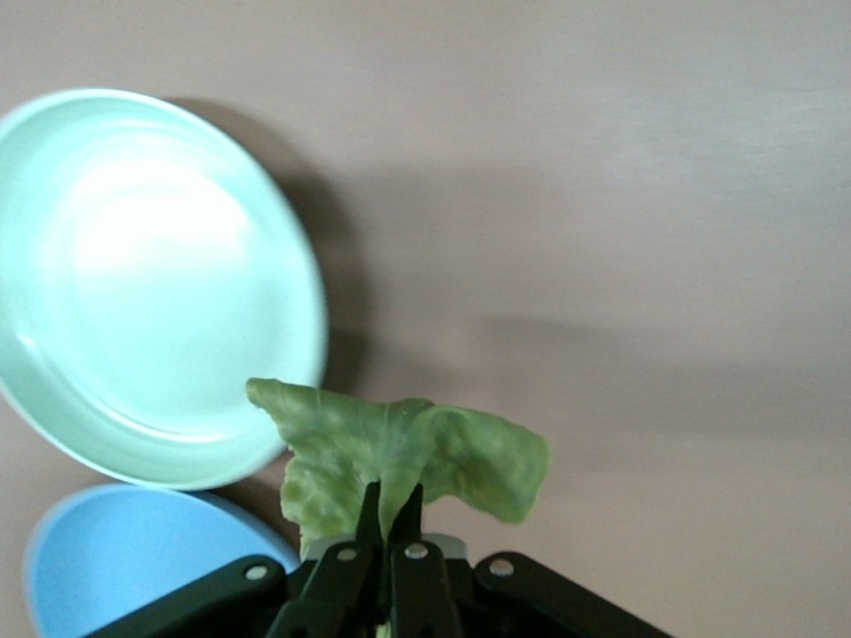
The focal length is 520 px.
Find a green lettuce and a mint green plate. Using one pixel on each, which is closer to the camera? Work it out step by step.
Green lettuce: at (399, 453), depth ~ 15.0 cm
Mint green plate: at (146, 279), depth ~ 26.1 cm
Compare the depths: 15.0 < 26.1
Closer: green lettuce
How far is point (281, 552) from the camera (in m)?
0.278
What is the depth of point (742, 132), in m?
0.200
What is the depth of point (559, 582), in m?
0.104
